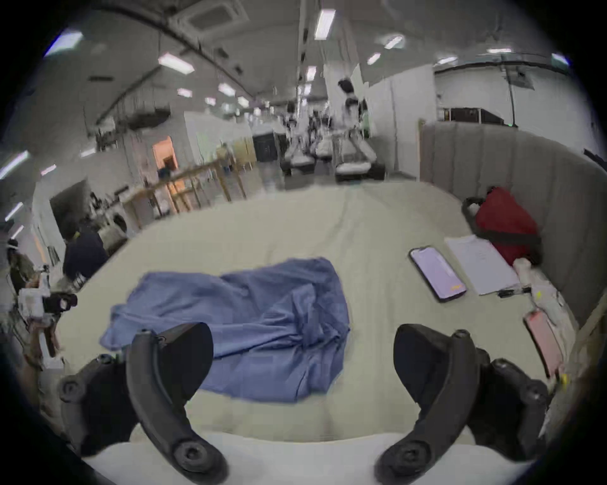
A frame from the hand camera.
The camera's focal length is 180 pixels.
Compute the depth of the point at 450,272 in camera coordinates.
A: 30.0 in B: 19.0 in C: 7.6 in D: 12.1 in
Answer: D
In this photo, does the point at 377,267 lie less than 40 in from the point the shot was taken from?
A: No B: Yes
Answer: B
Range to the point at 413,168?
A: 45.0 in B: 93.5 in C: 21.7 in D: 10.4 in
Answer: B
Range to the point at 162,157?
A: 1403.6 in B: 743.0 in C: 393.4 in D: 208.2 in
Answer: D
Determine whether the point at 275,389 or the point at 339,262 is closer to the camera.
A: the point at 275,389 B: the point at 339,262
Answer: A
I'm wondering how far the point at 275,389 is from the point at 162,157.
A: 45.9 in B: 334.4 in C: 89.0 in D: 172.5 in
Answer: B
